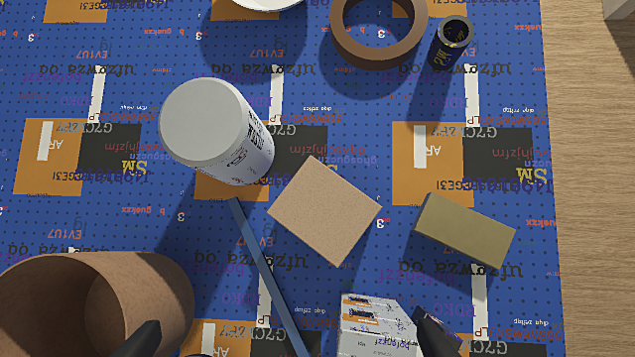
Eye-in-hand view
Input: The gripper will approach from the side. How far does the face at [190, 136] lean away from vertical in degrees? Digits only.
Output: 90
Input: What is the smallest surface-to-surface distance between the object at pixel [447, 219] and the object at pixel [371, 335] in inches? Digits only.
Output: 3
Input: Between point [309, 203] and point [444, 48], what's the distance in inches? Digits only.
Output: 8
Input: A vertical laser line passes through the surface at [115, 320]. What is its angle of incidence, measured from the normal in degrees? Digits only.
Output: 0
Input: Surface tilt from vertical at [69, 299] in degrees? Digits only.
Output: 3
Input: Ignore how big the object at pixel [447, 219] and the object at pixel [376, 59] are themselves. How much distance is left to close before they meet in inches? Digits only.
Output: 6
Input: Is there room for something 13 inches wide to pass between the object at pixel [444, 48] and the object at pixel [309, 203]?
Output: no
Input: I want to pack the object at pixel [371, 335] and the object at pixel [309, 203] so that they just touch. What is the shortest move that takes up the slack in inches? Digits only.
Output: 1
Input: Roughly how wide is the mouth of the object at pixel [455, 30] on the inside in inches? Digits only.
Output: 1
